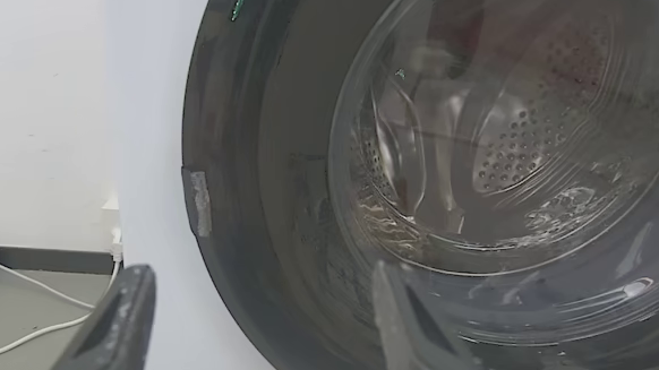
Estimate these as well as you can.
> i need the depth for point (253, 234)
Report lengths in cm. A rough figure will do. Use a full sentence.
The z-distance from the camera to point (253, 234) is 40cm.
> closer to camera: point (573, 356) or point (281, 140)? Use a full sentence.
In the comparison between point (573, 356) and point (281, 140), the closer to the camera is point (281, 140).
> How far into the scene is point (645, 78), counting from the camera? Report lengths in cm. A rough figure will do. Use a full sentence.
Looking through the camera, point (645, 78) is about 43cm away.
